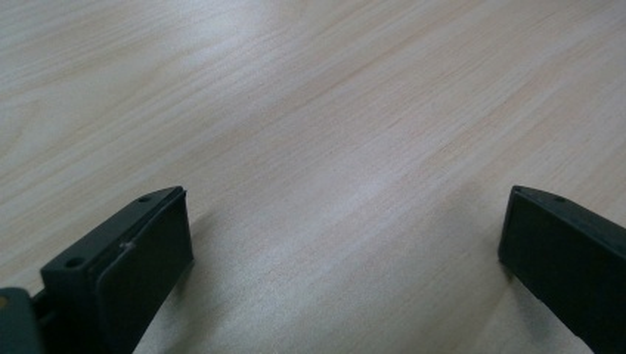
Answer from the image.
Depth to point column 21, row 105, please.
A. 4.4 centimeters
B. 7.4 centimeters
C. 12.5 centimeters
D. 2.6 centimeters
C
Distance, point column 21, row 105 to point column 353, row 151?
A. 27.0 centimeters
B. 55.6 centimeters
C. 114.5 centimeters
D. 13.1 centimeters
D
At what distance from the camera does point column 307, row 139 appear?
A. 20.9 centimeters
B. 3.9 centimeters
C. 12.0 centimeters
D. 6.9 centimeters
C
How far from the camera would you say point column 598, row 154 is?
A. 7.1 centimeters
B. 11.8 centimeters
B
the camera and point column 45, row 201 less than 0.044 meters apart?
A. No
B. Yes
A
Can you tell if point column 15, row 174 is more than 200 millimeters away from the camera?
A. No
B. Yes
A
